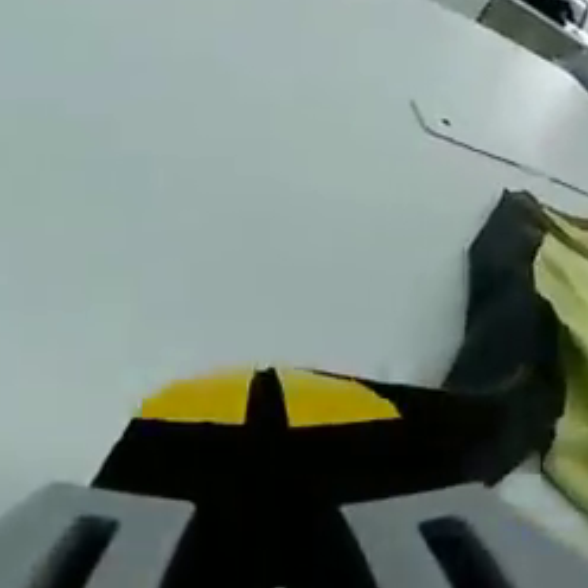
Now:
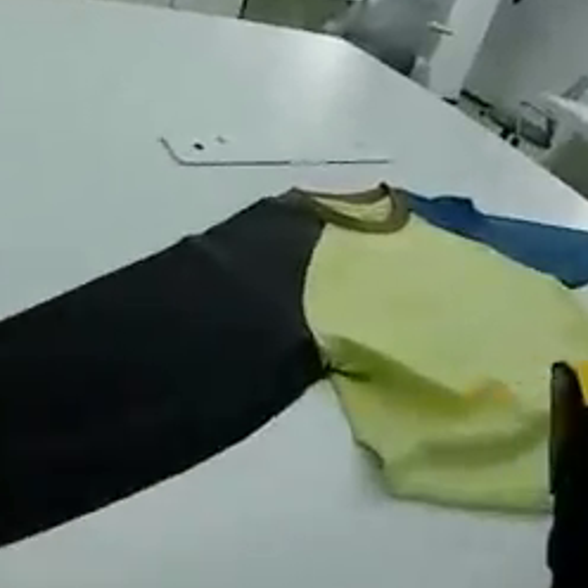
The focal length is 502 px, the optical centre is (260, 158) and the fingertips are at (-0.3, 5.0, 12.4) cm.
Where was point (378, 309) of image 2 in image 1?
[579, 320]
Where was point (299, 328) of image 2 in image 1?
[519, 306]
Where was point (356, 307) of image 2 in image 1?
[563, 310]
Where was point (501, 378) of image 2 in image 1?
out of view
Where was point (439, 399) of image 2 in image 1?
out of view
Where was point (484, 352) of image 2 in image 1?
out of view
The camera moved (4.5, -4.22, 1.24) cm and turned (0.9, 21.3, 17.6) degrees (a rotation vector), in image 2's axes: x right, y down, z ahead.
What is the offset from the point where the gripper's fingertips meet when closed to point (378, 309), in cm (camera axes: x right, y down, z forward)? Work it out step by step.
In image 1: (579, 320)
Lens distortion: noticeable, but triangulation still works here
Without the rotation = (579, 320) rotated by (-0.9, -21.3, -17.6) degrees = (390, 241)
Shift in y = 241 - 309 = -68 px
Pixels from centre = 241 - 158 = 83 px
Depth = (focal length * move down - pixels from centre * move ahead) / shift = (502 * (-4.22) - 83 * 1.24) / (-68) = (-2118.44 - 102.92) / (-68) = -2221.36 / (-68) = 32.7 cm
Right of the camera ≈ 8.0 cm
Down from the camera ≈ 10.3 cm
From the fingertips = (right, down, depth) - fingertips = (8.0, 10.3, 32.7) - (-0.3, 5.0, 12.4) = (8.3, 5.3, 20.3) cm
Would closing now pinch that exact spot? no
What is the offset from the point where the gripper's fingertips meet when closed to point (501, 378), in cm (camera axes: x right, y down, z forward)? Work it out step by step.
In image 1: out of view, so can't triangulate
Depth by eye ≈ 27.0 cm
Right of the camera ≈ 15.3 cm
Down from the camera ≈ 14.0 cm
From the fingertips = (right, down, depth) - fingertips = (15.3, 14.0, 27.0) - (-0.3, 5.0, 12.4) = (15.6, 9.0, 14.6) cm
Would closing now pinch that exact spot? no
